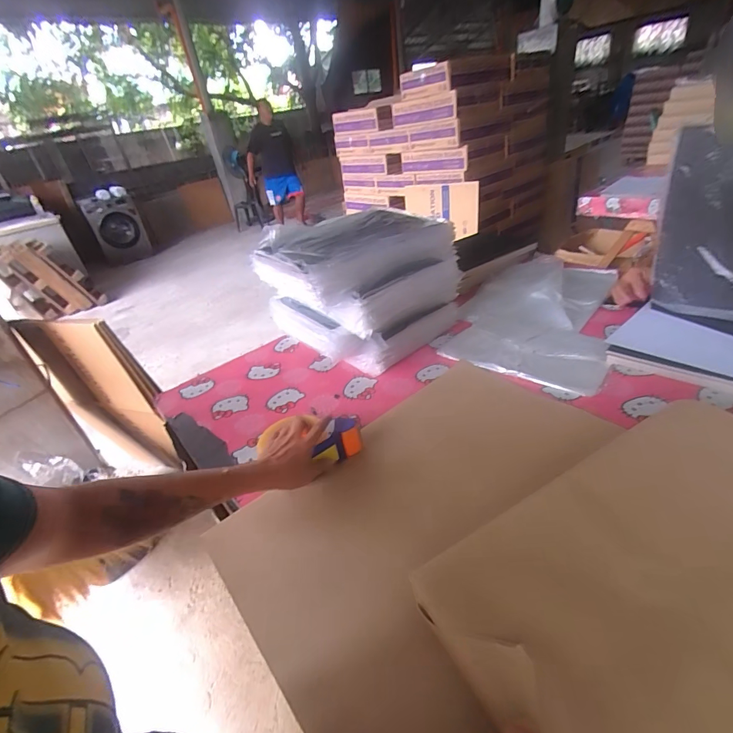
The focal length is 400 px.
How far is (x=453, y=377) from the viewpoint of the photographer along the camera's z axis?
2.873ft

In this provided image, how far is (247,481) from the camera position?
21.26 inches

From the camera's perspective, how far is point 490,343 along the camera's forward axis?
96.0 cm

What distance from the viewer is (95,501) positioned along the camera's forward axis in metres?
0.416

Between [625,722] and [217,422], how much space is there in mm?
774

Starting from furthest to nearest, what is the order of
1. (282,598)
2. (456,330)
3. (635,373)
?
(456,330) > (635,373) > (282,598)

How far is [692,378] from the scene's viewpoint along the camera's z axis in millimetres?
747

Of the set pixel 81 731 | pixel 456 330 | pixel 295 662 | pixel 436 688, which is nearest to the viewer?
pixel 81 731

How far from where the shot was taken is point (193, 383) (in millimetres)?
1009

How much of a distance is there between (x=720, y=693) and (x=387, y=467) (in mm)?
462

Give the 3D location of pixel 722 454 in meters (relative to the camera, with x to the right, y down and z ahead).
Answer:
(0.452, 0.112, 0.497)

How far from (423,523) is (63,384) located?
5.926 feet

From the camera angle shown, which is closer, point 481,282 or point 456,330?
point 456,330

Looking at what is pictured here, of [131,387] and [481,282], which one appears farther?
[131,387]

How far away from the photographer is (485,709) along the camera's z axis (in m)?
0.348

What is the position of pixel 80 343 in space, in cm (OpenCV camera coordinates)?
(-103.3, -8.0, 144.8)

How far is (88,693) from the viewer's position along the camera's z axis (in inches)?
8.69

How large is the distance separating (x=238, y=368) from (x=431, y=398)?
526 mm

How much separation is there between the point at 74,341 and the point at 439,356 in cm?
134.0

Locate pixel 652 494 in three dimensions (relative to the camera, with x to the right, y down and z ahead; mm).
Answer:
(338, 151, 462)

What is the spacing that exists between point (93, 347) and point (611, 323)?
1.658 m

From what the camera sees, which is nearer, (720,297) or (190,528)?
(720,297)

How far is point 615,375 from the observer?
2.609 feet
